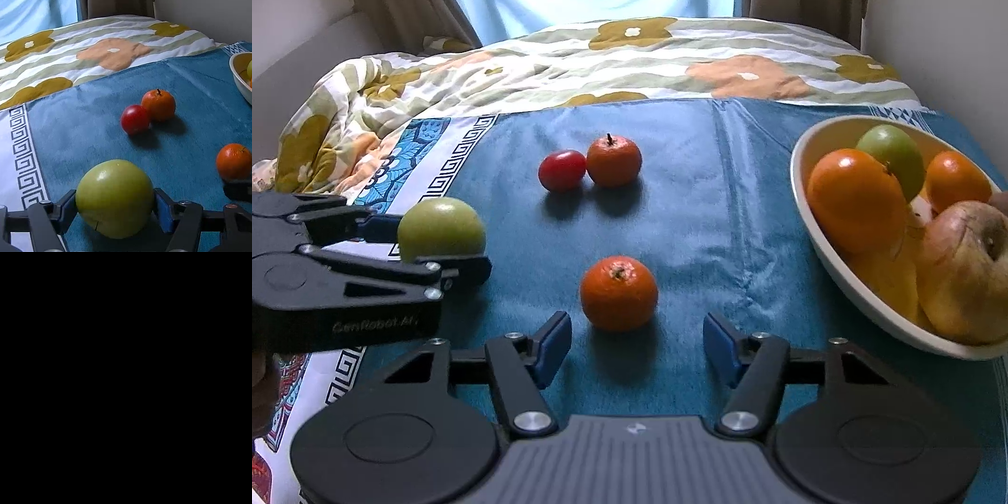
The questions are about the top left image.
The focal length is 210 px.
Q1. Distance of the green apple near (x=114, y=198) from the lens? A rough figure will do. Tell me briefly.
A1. 12 centimeters from the camera.

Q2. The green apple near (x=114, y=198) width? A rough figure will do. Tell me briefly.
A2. Close to 5 centimeters.

